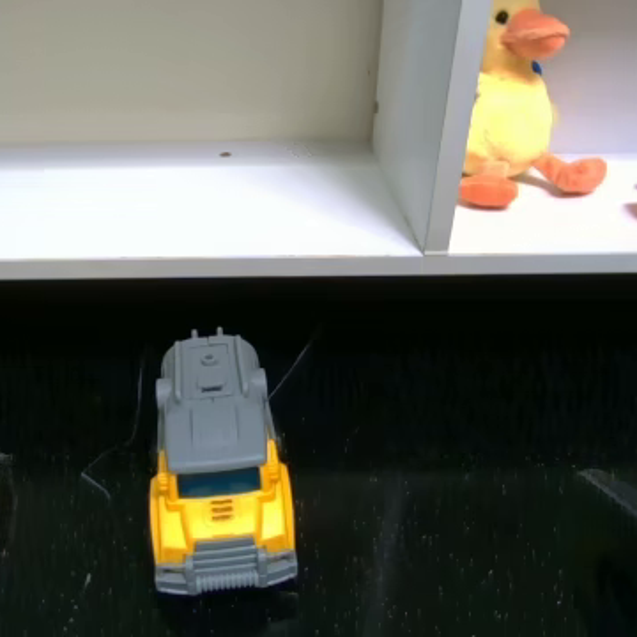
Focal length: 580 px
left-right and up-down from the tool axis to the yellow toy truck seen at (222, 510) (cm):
2.0 left, 8.6 down
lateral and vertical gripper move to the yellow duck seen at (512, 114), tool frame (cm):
13.2 right, 3.2 up
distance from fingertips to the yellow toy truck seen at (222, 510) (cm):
12.6
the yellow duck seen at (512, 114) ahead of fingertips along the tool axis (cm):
29.6
